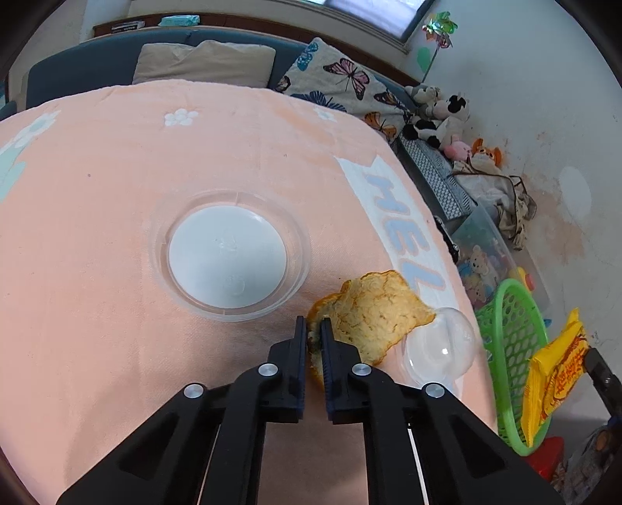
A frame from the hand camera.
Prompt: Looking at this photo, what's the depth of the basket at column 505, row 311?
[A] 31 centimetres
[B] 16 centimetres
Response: A

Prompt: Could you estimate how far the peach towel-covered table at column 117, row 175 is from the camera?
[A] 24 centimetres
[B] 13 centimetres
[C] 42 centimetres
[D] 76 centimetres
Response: B

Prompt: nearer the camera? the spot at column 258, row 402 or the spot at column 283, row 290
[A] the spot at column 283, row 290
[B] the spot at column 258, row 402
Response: B

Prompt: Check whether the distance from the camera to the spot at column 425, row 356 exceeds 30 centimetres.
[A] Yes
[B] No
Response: B

